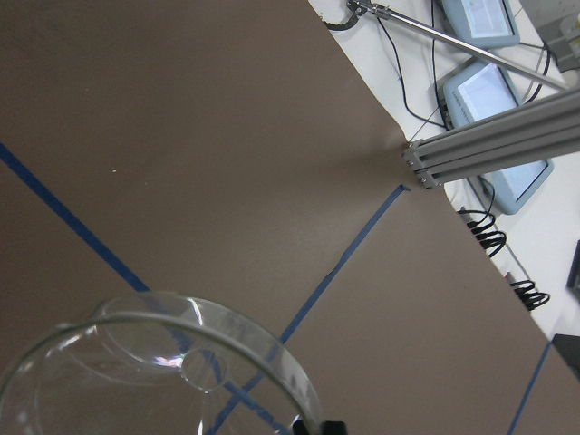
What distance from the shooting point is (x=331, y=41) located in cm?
55.9

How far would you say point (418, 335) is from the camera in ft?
1.901

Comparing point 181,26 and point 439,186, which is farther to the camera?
point 439,186

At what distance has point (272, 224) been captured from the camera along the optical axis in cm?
48.8

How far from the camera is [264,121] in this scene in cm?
49.8

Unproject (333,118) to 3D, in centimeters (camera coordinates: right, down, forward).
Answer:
(5.7, -13.2, 54.9)

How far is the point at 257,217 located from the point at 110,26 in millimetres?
247

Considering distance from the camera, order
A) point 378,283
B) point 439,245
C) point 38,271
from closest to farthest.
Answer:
point 38,271 < point 378,283 < point 439,245

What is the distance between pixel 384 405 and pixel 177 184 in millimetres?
376

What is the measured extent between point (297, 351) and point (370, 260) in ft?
0.504

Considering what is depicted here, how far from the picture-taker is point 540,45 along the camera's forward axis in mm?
1039

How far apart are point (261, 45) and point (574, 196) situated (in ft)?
3.046

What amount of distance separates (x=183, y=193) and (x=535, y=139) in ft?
1.257

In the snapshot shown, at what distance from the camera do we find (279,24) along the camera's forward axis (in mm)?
523

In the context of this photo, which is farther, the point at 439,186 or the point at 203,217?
the point at 439,186

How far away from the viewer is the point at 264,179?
1.606 ft

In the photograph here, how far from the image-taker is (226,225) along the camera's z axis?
1.509 ft

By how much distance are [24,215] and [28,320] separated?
0.091 metres

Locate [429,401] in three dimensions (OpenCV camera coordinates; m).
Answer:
(0.190, 0.248, 0.574)

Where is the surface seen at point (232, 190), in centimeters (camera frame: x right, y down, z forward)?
(-6.4, -3.2, 46.8)

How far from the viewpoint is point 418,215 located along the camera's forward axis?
1.986 ft

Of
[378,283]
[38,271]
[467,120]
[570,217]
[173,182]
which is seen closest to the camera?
[38,271]

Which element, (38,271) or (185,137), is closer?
(38,271)
